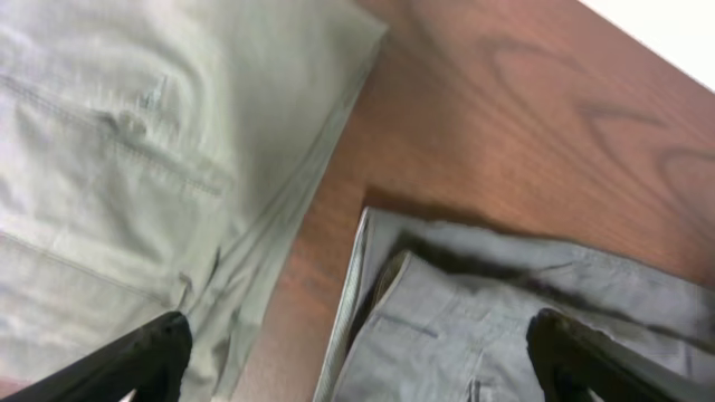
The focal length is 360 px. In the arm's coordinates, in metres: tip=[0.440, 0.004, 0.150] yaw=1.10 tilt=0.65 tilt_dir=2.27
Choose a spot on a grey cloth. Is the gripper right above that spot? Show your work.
Grey cloth: at (651, 308)
Where the gripper would land: (293, 280)
Offset right in the picture ≈ 0.314 m
Offset up in the picture ≈ -0.029 m
Picture right, in the arm's axes = (cos(yaw), sin(yaw)) = (cos(1.10), sin(1.10)) = (0.454, 0.891)
Picture up, in the arm's axes = (-sin(yaw), cos(yaw)) = (-0.891, 0.454)
Move = offset right · picture right + offset up · picture up = 0.314 · (0.454, 0.891) + (-0.029) · (-0.891, 0.454) = (0.168, 0.267) m
Target = tip + move = (0.440, 0.004) + (0.168, 0.267) = (0.608, 0.271) m
Length of the move = √(0.168² + 0.267²) = 0.315 m
Lined up (within 0.02 m)? 0.315 ≥ 0.02, so no
